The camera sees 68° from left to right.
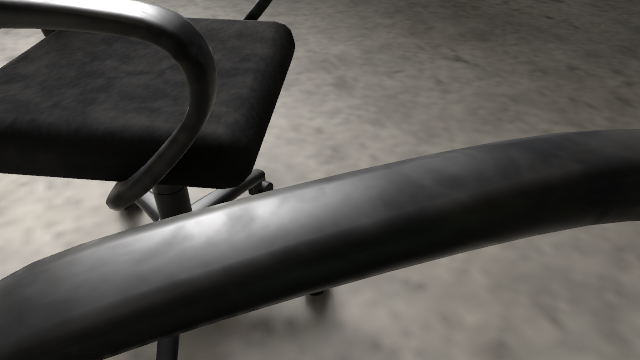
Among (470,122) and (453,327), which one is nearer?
(453,327)

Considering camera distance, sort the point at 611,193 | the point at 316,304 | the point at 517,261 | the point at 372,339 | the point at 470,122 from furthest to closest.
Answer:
the point at 470,122, the point at 517,261, the point at 316,304, the point at 372,339, the point at 611,193

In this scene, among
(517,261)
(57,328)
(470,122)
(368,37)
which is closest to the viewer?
(57,328)

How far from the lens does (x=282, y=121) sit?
1630 millimetres

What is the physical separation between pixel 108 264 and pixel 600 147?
24.6cm

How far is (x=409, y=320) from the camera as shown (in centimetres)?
99.7

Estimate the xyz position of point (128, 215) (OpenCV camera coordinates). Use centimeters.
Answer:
(-50.7, 9.4, 124.7)

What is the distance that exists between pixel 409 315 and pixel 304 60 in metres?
1.327

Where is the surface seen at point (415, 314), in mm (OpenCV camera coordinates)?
(205, 288, 1009)

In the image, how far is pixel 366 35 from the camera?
2261 mm

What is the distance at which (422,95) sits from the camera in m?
1.788

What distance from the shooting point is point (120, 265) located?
0.190 metres

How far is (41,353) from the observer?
166mm

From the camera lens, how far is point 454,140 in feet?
5.069

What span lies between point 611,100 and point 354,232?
1.933 meters

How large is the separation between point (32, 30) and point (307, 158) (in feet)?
5.612

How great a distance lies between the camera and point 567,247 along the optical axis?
1.169m

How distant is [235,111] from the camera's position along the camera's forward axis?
0.657 m

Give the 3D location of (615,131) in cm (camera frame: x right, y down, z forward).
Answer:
(16.5, -2.7, 26.2)

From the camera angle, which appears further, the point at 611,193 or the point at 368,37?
the point at 368,37

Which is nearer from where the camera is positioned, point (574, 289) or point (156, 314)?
point (156, 314)

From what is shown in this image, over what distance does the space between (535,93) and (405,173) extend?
179.5 centimetres

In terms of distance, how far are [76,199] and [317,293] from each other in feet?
2.429
